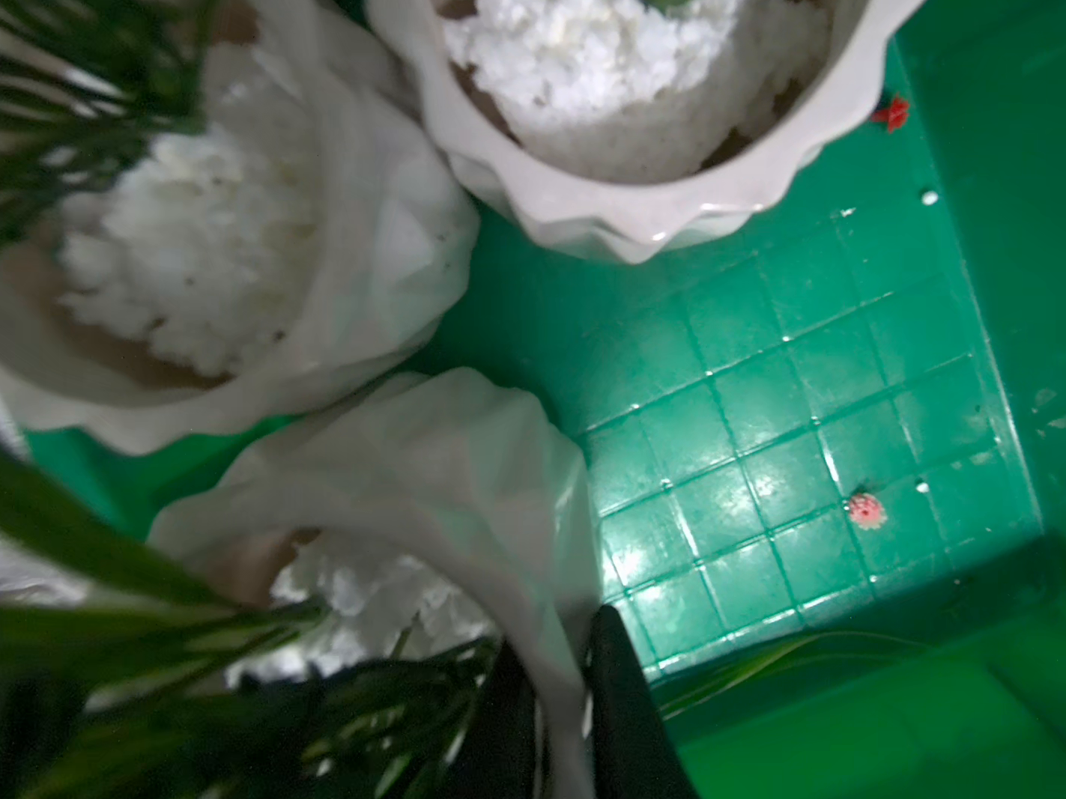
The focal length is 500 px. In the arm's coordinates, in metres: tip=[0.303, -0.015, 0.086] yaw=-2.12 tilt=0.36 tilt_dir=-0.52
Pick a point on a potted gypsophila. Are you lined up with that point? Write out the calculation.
Potted gypsophila: pixel (643, 60)
Where the gripper would land: (572, 641)
Error right in the image ≈ 0.012 m
Error up in the image ≈ 0.102 m
Image right, in the arm's axes = (cos(yaw), sin(yaw)) = (cos(-2.12), sin(-2.12)) = (-0.522, -0.853)
Image up, in the arm's axes = (-sin(yaw), cos(yaw)) = (0.853, -0.522)
Move = error right × image right + error up × image up = 0.012 × (-0.522, -0.853) + 0.102 × (0.853, -0.522) = (0.081, -0.063) m
Goal = tip + move = (0.303, -0.015) + (0.081, -0.063) = (0.384, -0.078) m
Length of the move = √(0.081² + (-0.063)²) = 0.103 m
Lined up (within 0.02 m)? 0.103 ≥ 0.02, so no
